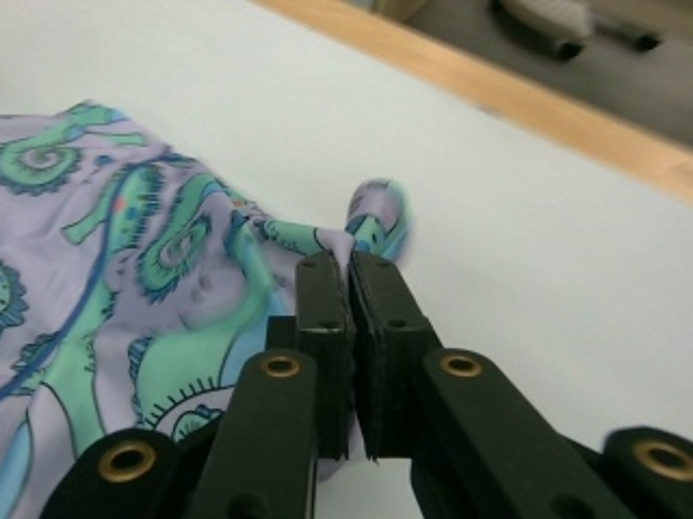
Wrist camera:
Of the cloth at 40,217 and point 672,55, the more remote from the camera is point 672,55.
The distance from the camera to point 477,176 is 295 mm.
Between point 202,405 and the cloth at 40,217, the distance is 128 mm.
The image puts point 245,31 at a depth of 347 mm.
